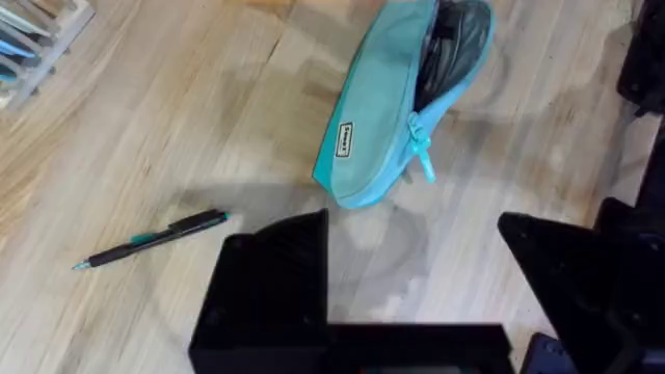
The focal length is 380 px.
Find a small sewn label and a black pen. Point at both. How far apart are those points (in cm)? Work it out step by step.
Small sewn label: at (345, 133), depth: about 35.5 cm
Black pen: at (194, 223), depth: about 36.2 cm
Gap in the image plane: about 16.7 cm
Depth gap = 36.2 - 35.5 = 0.7 cm
Distance = sqrt(gap in the image plane^2 + depth gap^2) = sqrt(16.7^2 + 0.7^2) = 16.7 cm
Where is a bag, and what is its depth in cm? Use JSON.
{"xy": [421, 55], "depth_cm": 33.5}
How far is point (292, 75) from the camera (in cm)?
39.8
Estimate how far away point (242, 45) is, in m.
0.393
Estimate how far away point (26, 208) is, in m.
0.350
